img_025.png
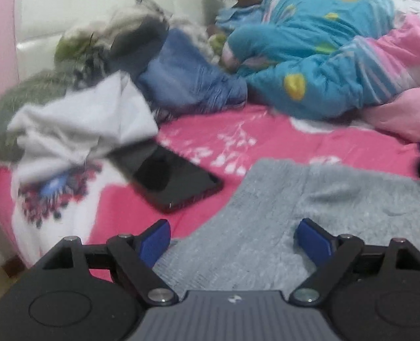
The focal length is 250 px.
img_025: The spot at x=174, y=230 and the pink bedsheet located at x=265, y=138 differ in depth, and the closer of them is the spot at x=174, y=230.
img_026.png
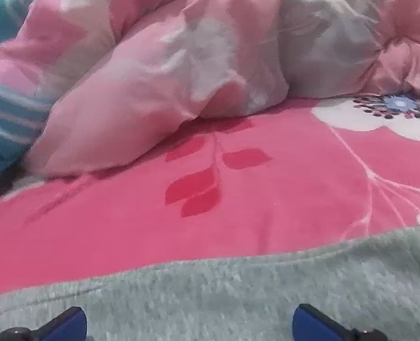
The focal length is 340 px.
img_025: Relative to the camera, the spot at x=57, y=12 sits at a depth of 54.9 cm.
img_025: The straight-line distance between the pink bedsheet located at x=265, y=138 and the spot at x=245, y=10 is 78.3 cm.
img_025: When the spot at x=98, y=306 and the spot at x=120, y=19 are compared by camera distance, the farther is the spot at x=120, y=19.
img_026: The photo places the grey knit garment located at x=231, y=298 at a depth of 15.0 cm.
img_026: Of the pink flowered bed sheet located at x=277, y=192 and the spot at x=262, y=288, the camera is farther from the pink flowered bed sheet located at x=277, y=192.
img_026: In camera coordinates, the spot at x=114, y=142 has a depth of 37.4 cm.
